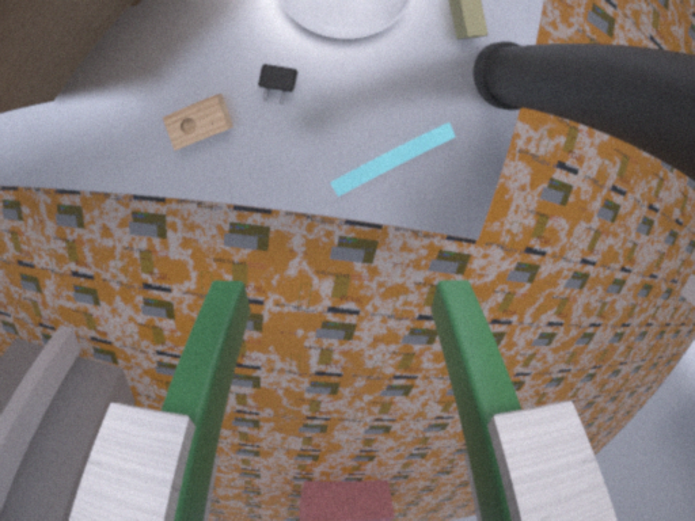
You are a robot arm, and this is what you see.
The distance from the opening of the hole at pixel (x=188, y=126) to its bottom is 1.0cm.
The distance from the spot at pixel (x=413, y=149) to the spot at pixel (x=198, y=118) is 25.4cm.
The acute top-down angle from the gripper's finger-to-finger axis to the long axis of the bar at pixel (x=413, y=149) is 29 deg.
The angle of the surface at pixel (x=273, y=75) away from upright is 89 deg.
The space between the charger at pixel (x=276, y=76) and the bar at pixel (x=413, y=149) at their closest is 11.2cm.
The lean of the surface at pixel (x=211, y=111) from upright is 90 deg.
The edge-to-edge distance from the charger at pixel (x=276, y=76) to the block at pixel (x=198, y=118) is 4.5cm.
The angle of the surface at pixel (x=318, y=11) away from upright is 90 deg.
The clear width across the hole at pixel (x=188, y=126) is 2.0cm.
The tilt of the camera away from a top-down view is 30 deg.
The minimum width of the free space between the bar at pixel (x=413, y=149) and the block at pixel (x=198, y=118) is 13.7cm.
